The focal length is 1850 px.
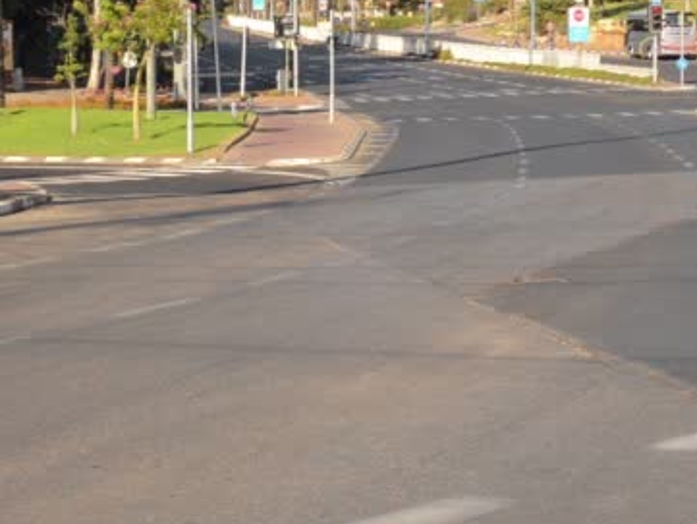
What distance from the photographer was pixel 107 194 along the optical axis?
31.4 m

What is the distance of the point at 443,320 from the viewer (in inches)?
544

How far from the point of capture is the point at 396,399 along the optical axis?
1020cm

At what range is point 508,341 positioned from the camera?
1262cm

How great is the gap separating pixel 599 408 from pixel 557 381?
97 centimetres

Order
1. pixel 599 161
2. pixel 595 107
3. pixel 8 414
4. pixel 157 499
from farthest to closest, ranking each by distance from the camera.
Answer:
pixel 595 107 → pixel 599 161 → pixel 8 414 → pixel 157 499

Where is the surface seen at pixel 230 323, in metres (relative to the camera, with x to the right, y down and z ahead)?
(-0.87, 0.46, 13.68)

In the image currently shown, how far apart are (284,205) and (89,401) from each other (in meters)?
17.7

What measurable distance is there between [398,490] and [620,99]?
65.9 m

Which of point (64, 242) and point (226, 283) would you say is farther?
point (64, 242)

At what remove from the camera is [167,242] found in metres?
21.5

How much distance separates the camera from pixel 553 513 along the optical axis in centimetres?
738

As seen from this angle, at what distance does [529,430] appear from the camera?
923 centimetres

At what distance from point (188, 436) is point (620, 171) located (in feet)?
88.3

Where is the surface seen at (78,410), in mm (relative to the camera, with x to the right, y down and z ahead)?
(-1445, 795, 9910)

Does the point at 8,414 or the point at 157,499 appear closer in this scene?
the point at 157,499

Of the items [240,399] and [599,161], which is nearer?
[240,399]

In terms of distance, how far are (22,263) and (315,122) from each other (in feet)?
128

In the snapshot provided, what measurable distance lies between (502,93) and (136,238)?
191ft

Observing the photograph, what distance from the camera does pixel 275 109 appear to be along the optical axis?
2693 inches

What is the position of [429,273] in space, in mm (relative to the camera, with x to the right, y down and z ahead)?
(756, 108, 17301)

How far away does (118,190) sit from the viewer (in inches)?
1280

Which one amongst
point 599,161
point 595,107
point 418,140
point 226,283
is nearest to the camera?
point 226,283
